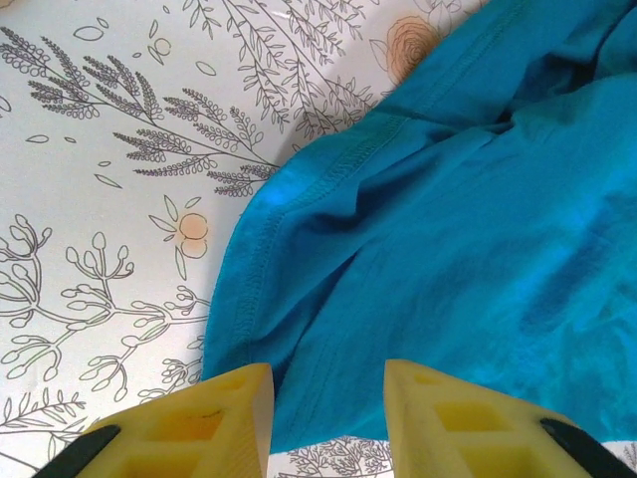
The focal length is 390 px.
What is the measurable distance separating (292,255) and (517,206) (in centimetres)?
13.9

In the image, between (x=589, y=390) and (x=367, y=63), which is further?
(x=589, y=390)

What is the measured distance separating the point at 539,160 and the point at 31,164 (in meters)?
0.231

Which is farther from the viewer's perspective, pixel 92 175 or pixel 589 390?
pixel 589 390

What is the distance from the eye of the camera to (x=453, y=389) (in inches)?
2.92

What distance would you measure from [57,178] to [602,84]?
25.1 centimetres

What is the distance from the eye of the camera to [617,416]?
0.274 meters

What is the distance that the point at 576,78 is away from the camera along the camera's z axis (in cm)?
22.9

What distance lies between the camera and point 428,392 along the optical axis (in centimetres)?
7.4

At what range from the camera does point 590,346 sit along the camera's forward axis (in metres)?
0.260

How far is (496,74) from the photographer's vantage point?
0.195 meters

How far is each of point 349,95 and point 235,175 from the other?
0.217 feet

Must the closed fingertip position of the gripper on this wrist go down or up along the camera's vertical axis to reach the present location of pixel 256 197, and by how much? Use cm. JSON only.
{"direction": "up", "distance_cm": 5.0}

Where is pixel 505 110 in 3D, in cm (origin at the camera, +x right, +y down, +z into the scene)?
(9.6, -6.8, 20.2)

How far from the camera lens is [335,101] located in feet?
0.572

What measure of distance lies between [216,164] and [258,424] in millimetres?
104

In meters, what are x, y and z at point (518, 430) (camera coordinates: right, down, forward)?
(0.031, 0.030, 0.061)

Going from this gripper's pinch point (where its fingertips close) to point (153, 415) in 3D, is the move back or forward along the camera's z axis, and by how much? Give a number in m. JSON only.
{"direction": "back", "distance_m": 0.026}

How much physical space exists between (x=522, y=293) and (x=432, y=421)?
187 millimetres

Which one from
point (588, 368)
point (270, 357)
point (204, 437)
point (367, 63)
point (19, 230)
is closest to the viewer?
point (204, 437)

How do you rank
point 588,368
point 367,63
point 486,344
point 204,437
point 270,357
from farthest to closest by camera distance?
point 588,368
point 486,344
point 367,63
point 270,357
point 204,437

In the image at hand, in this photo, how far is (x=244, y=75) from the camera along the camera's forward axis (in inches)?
6.13

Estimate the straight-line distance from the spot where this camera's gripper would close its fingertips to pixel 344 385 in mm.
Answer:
79

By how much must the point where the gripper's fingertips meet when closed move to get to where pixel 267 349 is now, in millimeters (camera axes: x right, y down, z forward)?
(-23, 9, 60)

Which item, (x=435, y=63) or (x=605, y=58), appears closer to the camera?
(x=435, y=63)

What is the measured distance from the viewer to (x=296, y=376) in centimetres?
15.8

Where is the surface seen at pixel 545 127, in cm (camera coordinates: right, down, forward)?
(11.6, -5.8, 20.0)
